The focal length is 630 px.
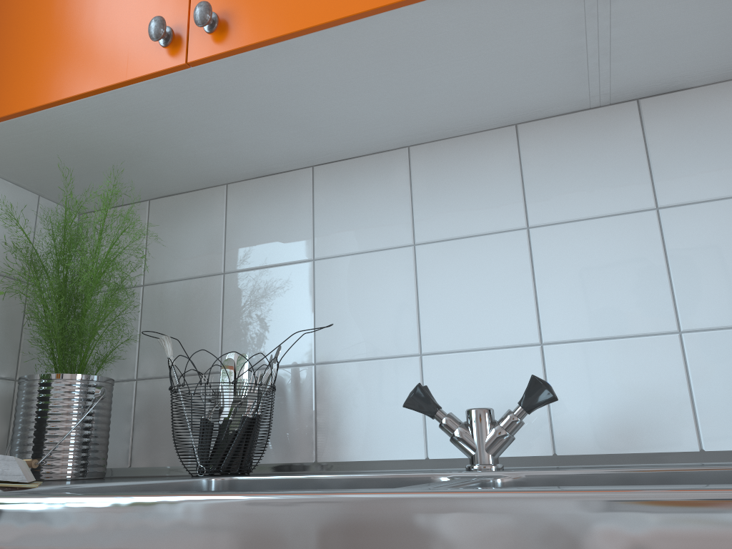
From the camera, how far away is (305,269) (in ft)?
3.73

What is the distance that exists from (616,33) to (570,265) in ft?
1.09

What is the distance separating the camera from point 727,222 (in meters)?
0.90

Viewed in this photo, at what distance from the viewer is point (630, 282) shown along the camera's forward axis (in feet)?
3.04

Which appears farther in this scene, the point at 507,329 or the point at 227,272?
the point at 227,272

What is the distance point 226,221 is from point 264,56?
0.43 meters

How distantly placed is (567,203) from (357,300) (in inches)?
14.8

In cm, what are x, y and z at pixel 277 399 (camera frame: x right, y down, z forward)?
(-12, 23, 109)

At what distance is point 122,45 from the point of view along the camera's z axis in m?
0.94

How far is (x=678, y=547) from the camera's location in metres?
0.26

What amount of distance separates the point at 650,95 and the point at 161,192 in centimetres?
91

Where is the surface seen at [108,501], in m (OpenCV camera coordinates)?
(-0.14, 0.14, 0.37)

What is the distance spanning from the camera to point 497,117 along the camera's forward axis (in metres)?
1.04

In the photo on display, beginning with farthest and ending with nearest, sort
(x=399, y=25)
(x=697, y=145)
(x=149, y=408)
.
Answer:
(x=149, y=408) > (x=697, y=145) > (x=399, y=25)

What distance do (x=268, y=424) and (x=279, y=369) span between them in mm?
109

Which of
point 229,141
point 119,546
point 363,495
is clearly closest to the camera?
point 363,495

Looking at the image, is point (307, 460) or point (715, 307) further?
point (307, 460)

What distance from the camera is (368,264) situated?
109 cm

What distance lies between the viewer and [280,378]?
1.10 m

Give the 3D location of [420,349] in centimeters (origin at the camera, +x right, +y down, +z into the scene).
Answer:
(12, 13, 102)

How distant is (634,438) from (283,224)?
2.22ft

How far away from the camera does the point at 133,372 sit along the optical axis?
121cm

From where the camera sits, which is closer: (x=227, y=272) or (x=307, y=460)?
(x=307, y=460)
